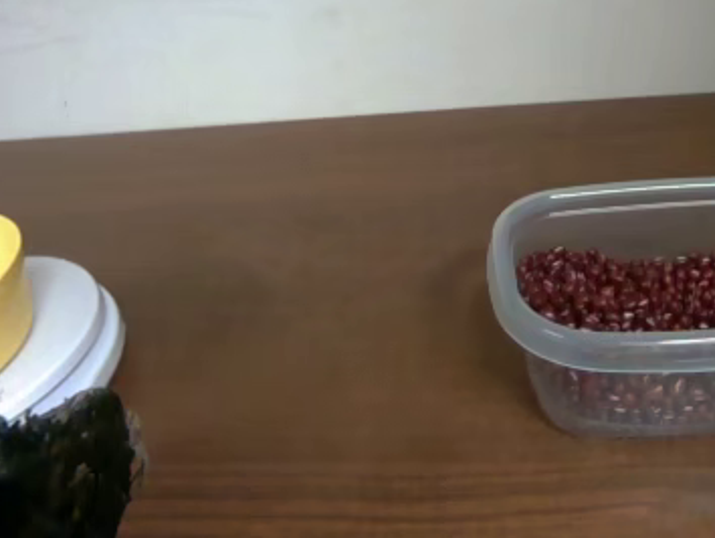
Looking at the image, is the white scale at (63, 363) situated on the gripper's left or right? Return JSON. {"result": "left"}
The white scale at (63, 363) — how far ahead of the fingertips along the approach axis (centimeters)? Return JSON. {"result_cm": 17.3}
